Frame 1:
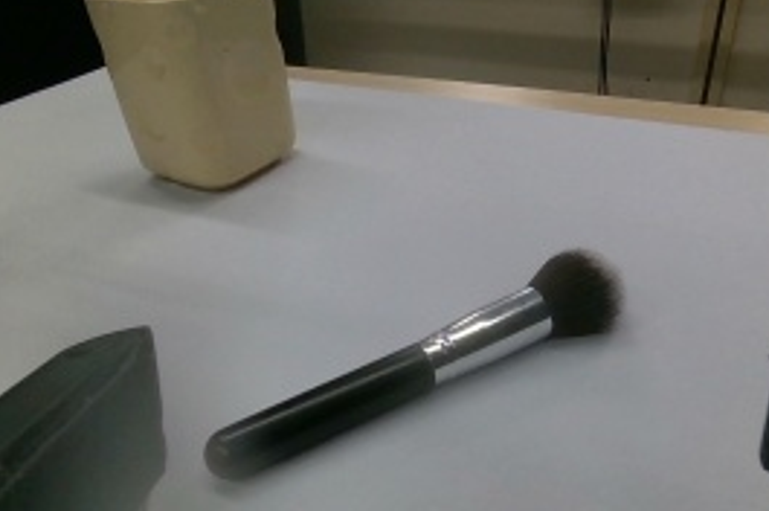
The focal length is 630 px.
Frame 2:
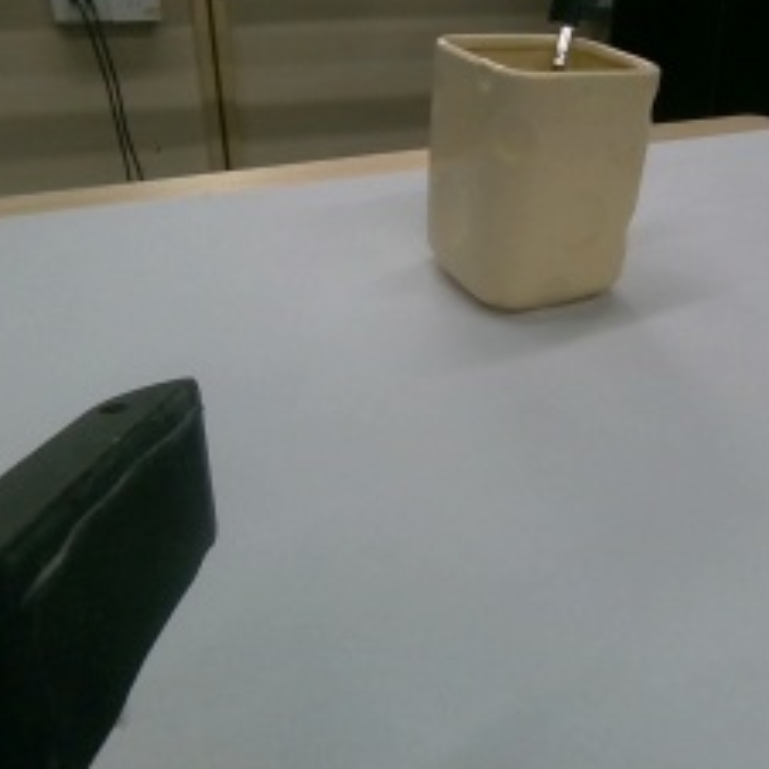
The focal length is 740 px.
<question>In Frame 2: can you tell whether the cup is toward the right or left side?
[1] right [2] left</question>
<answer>[1] right</answer>
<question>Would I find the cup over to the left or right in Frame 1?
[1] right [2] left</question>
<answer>[2] left</answer>
